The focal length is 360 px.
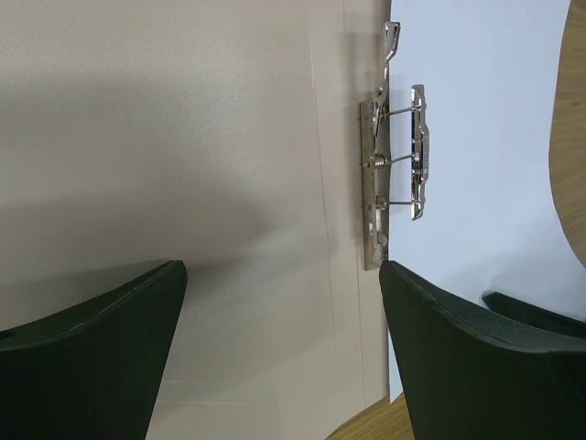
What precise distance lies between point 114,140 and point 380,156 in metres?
0.127

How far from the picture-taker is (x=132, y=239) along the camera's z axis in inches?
5.49

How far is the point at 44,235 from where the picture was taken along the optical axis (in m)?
0.123

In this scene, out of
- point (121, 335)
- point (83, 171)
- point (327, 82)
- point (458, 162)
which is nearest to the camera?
point (121, 335)

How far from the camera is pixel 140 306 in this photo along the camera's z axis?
0.109 meters

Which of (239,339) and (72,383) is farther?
(239,339)

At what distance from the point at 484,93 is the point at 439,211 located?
0.089 metres

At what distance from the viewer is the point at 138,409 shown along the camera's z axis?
108 millimetres

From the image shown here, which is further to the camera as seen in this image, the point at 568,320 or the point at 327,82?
the point at 568,320

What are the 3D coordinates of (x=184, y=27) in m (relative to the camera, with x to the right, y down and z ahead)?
(-0.042, -0.074, 0.134)

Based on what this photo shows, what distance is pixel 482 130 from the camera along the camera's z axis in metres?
0.256

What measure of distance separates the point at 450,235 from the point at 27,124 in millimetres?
250

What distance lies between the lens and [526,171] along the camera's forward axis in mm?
305

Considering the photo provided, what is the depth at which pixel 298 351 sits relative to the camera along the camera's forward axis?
0.200 meters

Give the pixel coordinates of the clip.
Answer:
(394, 155)

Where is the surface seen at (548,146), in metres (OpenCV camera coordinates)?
(0.226, -0.070, 0.317)

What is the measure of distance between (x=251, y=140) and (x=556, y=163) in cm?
31.9

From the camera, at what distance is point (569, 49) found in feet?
1.004
